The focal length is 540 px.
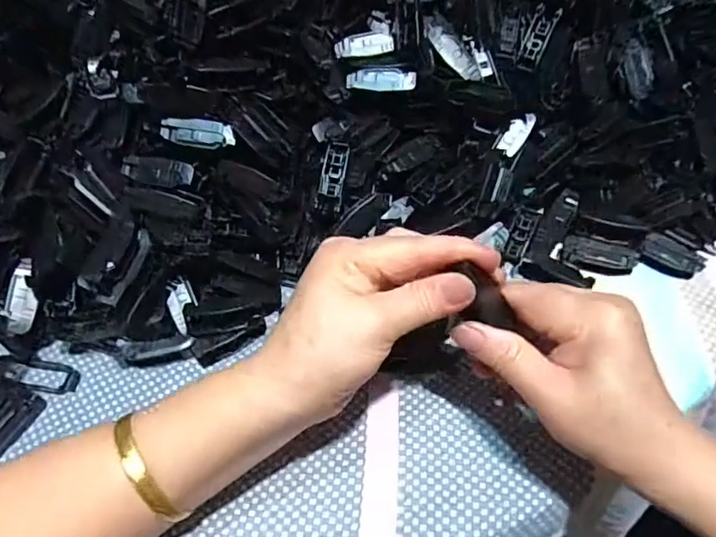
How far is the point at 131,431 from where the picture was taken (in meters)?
0.241

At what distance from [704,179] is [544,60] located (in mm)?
139

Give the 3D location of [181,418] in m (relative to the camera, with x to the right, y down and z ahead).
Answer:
(-0.077, 0.065, 0.236)

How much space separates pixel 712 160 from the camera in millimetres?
382

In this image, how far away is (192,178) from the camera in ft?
1.156

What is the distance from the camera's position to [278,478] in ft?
0.995

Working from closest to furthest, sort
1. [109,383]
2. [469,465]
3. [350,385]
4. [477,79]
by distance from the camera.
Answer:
[350,385] < [469,465] < [109,383] < [477,79]

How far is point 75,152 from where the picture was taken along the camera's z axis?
355 mm

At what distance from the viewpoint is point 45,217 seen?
353 millimetres

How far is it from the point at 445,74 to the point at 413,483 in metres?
0.271

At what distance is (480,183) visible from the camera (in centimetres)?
36.7

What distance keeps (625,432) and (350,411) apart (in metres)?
0.153

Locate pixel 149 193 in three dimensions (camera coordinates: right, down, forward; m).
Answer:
(-0.137, -0.049, 0.356)

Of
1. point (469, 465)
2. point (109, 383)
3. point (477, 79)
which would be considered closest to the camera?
point (469, 465)

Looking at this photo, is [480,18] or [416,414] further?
[480,18]

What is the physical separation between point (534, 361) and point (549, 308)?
2.5cm

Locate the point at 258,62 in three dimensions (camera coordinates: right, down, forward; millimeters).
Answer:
(-66, -138, 363)

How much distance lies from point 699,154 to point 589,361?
23.6cm

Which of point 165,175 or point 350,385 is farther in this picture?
point 165,175

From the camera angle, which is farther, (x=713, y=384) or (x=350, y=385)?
(x=713, y=384)

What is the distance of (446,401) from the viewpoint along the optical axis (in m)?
0.326

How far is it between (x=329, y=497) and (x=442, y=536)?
62 mm

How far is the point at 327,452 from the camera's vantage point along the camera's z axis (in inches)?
12.19
